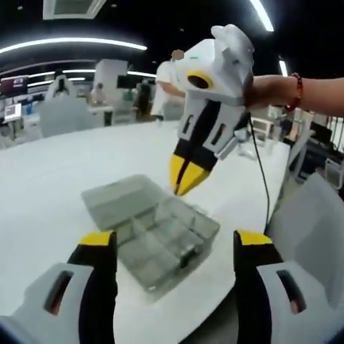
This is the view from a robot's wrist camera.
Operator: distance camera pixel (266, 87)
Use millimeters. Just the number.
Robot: 152
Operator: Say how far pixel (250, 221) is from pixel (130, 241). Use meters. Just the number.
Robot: 0.270
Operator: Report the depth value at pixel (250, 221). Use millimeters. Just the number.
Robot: 314
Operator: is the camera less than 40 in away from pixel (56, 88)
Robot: No
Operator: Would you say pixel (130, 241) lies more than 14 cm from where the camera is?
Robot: Yes
